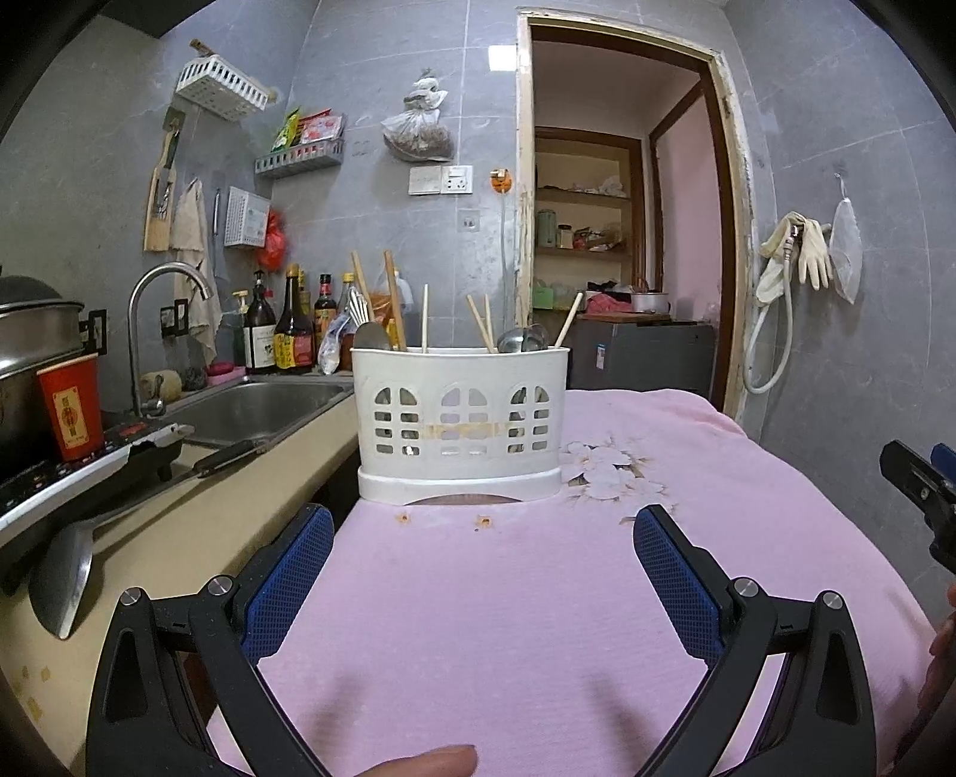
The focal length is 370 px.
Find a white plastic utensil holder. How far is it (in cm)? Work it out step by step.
Position in the image: (449, 422)
Endpoints: (358, 427), (561, 425)
Size in the image = √((561 − 358)² + (427 − 425)²) = 203 px
Physical size ≈ 17.2 cm
Distance = focal length × physical size / size in the image = 370 × 17.2 / 203 = 31.3 cm
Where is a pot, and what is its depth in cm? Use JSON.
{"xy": [652, 300], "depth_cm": 154.4}
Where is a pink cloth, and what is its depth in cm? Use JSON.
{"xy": [512, 629], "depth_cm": 16.9}
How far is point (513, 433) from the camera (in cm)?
29.7
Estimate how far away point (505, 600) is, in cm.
19.2
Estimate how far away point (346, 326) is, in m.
0.82
